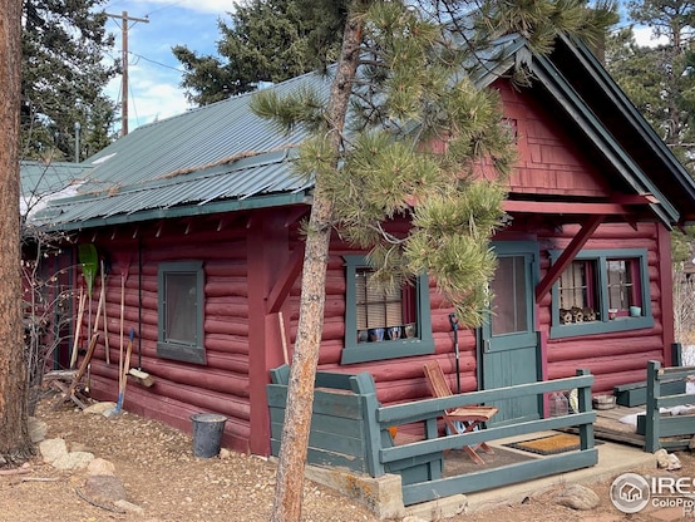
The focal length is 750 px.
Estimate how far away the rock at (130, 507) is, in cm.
582.8
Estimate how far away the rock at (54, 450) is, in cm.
675.0
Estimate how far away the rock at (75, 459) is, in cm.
657.8
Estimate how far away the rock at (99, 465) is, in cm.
657.4
